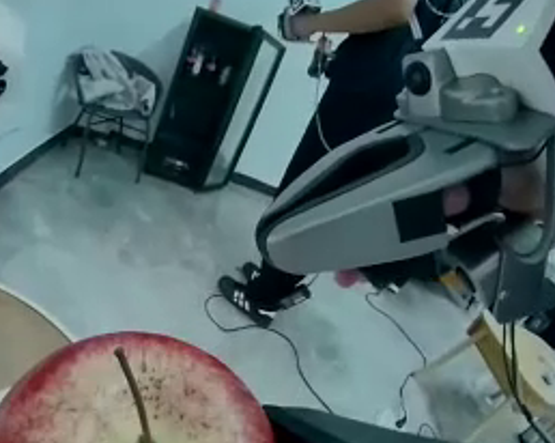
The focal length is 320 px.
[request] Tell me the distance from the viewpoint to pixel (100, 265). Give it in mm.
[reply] 1141 millimetres
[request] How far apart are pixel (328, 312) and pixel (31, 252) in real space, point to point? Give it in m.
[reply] 1.459 metres
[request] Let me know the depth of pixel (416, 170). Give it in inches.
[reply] 6.0 inches
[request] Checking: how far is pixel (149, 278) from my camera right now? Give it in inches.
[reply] 48.9 inches
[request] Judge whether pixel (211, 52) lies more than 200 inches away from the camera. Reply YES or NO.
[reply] NO
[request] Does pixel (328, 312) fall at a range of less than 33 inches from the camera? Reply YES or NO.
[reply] NO
